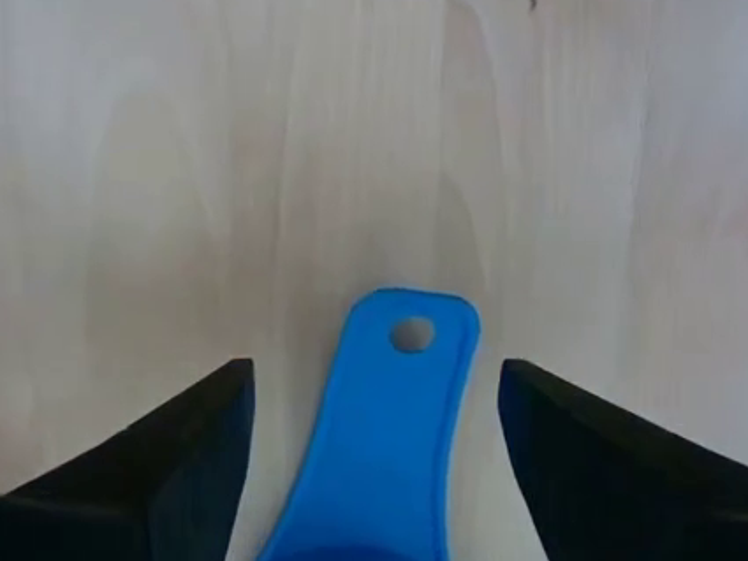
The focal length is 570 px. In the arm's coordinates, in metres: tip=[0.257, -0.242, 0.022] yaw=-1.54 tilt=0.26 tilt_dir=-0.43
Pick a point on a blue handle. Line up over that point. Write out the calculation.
Blue handle: at (409, 335)
Going straight down, the gripper lands at: (352, 352)
Error right in the image: about 0.014 m
Error up in the image: about 0.004 m
Image right, in the arm's axes = (cos(yaw), sin(yaw)) = (cos(-1.54), sin(-1.54)) = (0.031, -1.000)
Image up, in the arm's axes = (-sin(yaw), cos(yaw)) = (1.000, 0.031)
Move = error right * image right + error up * image up = 0.014 * (0.031, -1.000) + 0.004 * (1.000, 0.031) = (0.004, -0.014) m
New position = tip + move = (0.257, -0.242) + (0.004, -0.014) = (0.261, -0.256) m
Distance to move = sqrt(0.004^2 + (-0.014)^2) = 0.015 m
Lined up before moving (within 0.02 m)? 0.015 < 0.02, so yes
